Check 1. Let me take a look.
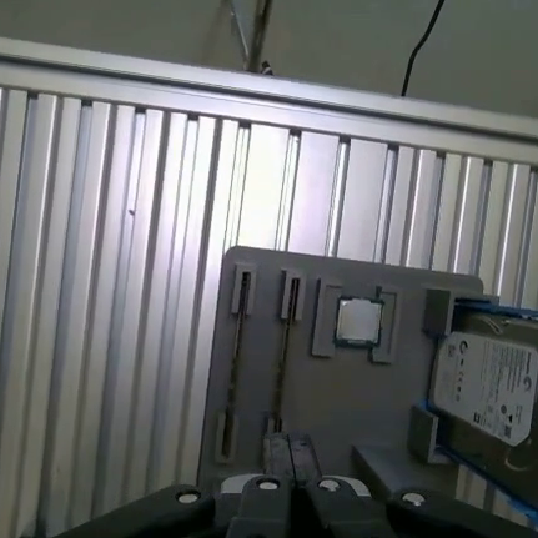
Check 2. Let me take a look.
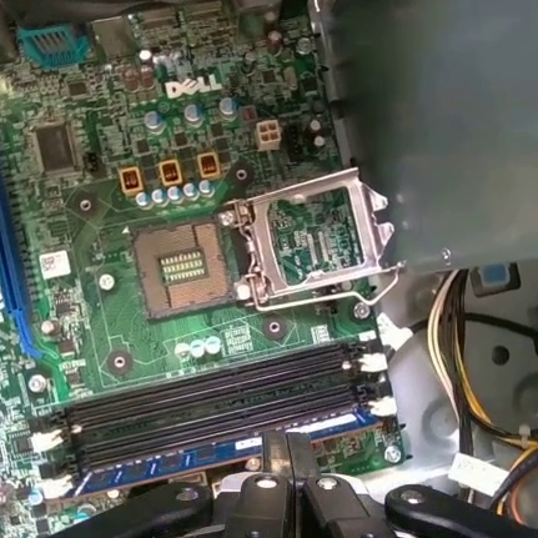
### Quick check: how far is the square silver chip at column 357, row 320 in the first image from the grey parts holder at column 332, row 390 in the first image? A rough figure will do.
0.06 meters

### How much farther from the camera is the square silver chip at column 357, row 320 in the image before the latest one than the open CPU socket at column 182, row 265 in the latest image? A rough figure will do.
0.13 meters

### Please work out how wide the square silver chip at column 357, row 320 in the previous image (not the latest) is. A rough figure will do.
0.03 meters

